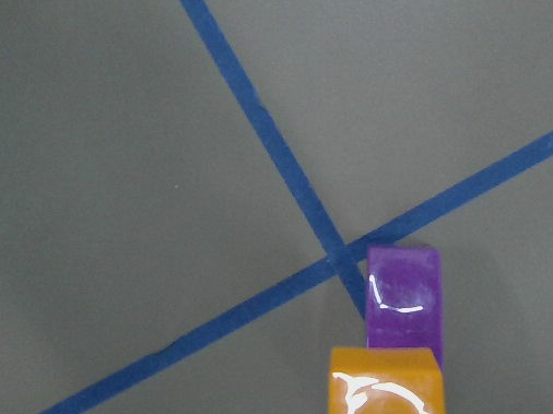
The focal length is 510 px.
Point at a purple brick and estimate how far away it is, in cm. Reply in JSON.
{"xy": [403, 299], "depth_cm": 21.0}
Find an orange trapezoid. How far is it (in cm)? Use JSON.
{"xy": [385, 410], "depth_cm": 14.7}
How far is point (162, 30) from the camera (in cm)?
23.9
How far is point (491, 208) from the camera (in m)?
0.232
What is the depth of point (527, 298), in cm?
23.2
